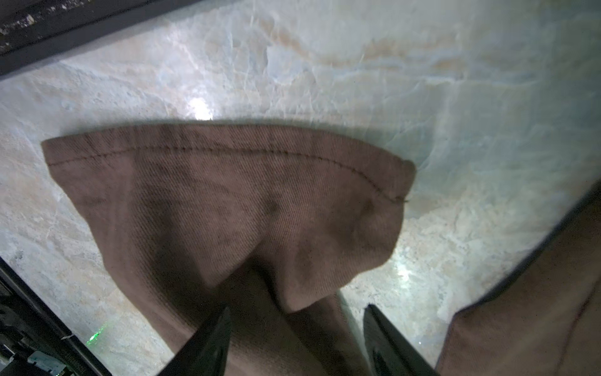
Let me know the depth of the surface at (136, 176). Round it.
The camera is 11cm from the surface at (136, 176).
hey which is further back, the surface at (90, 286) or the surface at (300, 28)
I think the surface at (90, 286).
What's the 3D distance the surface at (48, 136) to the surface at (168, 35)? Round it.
Looks like 10cm.
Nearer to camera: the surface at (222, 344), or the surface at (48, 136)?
The surface at (222, 344) is the nearer one.
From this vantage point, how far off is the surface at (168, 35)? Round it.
About 10cm.
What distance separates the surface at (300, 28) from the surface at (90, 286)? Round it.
26cm
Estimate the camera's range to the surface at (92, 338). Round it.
Looks like 23cm.
